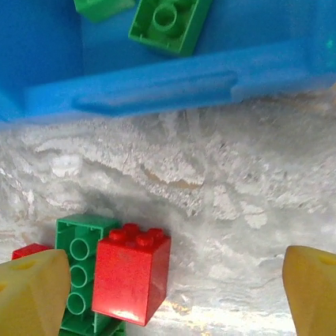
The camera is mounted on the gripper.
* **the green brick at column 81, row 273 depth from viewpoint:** 18.1 cm.
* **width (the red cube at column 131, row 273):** 4.2 cm.
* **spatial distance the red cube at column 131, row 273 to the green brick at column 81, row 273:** 4.1 cm.
